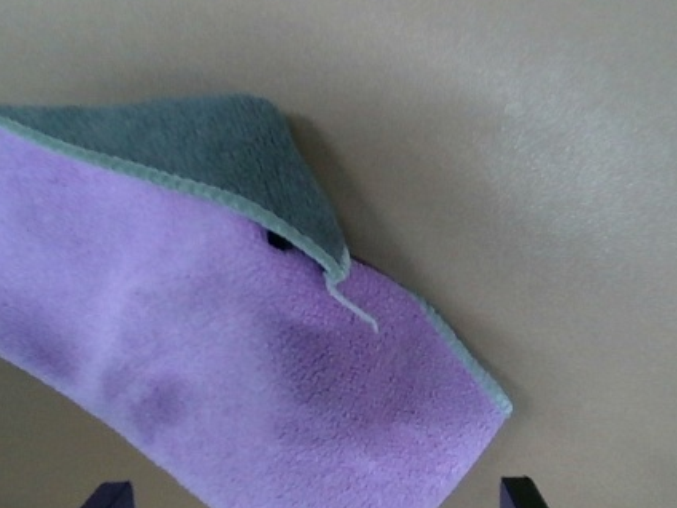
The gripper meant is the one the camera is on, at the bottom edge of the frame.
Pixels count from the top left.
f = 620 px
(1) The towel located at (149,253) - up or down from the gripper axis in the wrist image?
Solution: Up
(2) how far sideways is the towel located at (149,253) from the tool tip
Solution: Left 0.062 metres
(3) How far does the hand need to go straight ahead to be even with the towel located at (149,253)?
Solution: 0.057 metres
